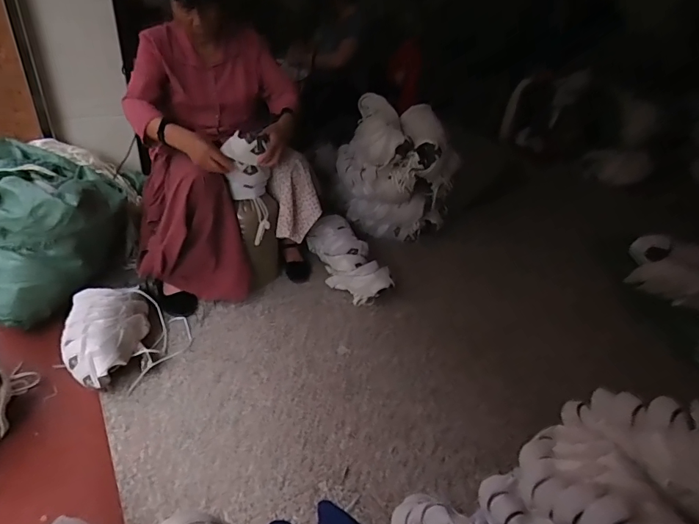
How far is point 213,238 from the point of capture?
51.51 inches

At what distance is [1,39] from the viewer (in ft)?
4.399

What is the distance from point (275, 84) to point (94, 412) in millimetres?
1100

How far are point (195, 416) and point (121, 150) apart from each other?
110.3 centimetres

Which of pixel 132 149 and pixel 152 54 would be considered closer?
pixel 152 54

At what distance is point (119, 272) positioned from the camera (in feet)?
4.760

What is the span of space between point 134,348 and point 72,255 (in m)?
0.320

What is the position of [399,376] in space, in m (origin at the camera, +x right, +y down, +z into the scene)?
(0.137, 0.315, 1.192)

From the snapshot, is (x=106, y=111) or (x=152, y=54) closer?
(x=152, y=54)

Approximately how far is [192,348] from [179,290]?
0.223 metres

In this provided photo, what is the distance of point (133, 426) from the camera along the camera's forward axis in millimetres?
1002

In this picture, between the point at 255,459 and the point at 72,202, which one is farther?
the point at 72,202

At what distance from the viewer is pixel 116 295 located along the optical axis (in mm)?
1184

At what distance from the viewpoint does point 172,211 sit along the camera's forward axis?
1232 mm

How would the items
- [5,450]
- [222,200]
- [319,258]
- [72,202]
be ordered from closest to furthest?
1. [5,450]
2. [72,202]
3. [222,200]
4. [319,258]

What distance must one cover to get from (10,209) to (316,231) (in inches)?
34.35

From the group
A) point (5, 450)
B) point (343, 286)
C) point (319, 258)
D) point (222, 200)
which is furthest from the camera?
point (319, 258)

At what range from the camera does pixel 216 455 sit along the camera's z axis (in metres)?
0.964

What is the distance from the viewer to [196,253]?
1319mm

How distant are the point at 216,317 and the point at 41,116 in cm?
96.4

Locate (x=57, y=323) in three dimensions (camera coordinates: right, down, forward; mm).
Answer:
(-812, 171, 1202)

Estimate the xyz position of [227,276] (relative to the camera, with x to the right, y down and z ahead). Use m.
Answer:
(-0.386, 0.045, 1.364)

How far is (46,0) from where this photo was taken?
1.385 metres
